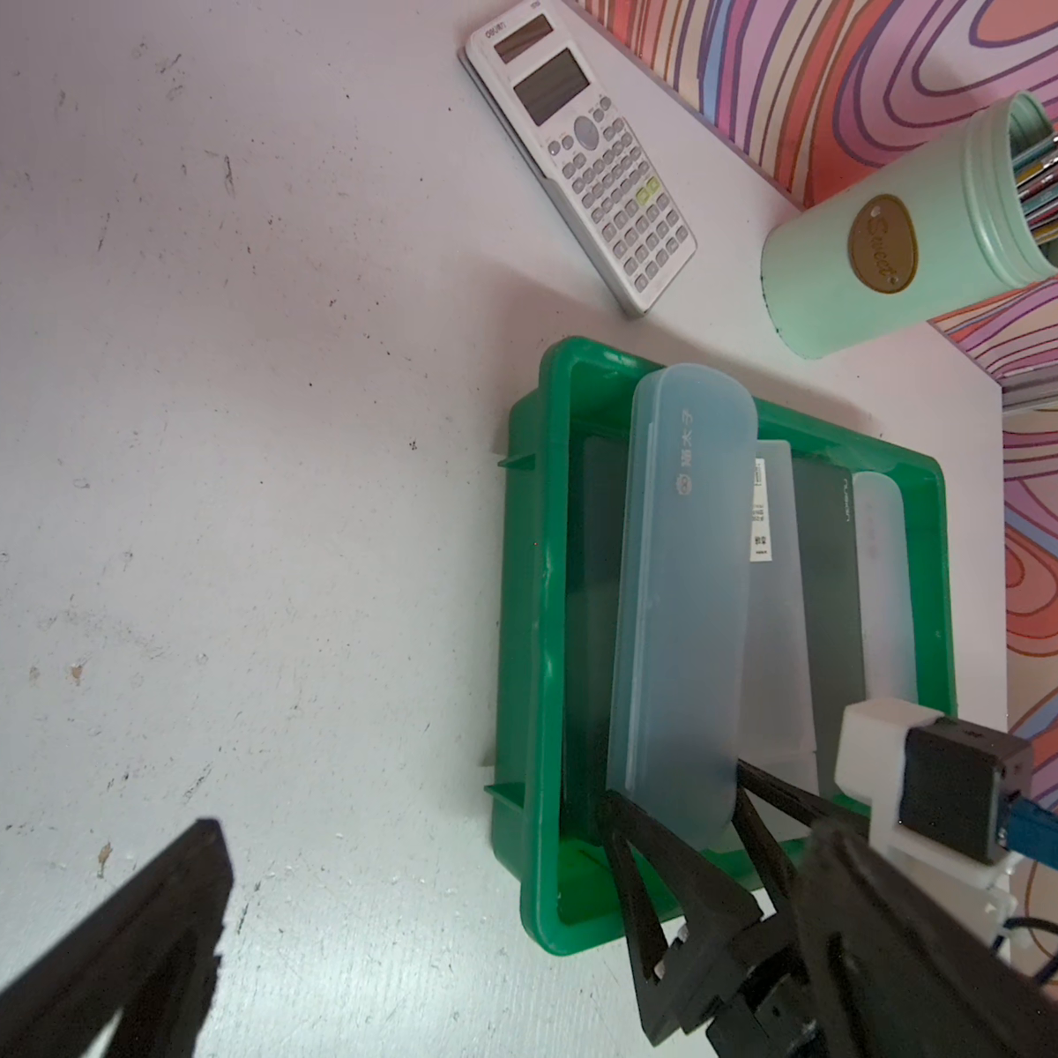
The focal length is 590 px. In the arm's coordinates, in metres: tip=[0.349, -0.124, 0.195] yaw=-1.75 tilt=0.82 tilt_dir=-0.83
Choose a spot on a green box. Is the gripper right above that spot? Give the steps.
Green box: pixel (576, 865)
Spot straight below the gripper: (276, 710)
Offset right in the picture ~ 0.129 m
Offset up in the picture ~ -0.071 m
Picture right, in the arm's axes = (cos(yaw), sin(yaw)) = (cos(-1.75), sin(-1.75)) = (-0.178, -0.984)
Picture up, in the arm's axes = (-sin(yaw), cos(yaw)) = (0.984, -0.178)
Move = offset right * picture right + offset up * picture up = 0.129 * (-0.178, -0.984) + (-0.071) * (0.984, -0.178) = (-0.093, -0.114) m
Goal = tip + move = (0.349, -0.124) + (-0.093, -0.114) = (0.256, -0.238) m
Length of the move = sqrt((-0.093)**2 + (-0.114)**2) = 0.147 m
Lined up (within 0.02 m)? 0.147 >= 0.02, so no
